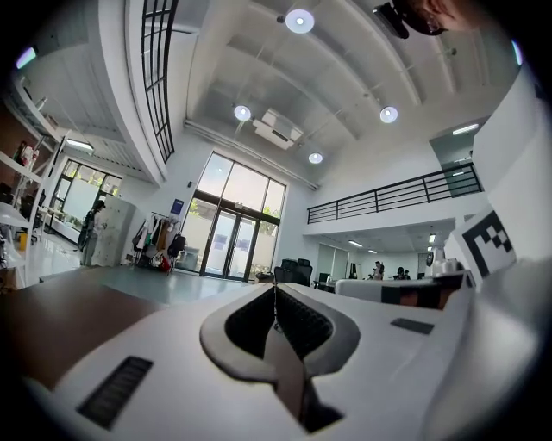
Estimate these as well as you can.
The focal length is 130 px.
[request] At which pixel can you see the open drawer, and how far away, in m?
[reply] no open drawer in view
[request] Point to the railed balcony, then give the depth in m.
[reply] <387, 193>, 3.05 metres
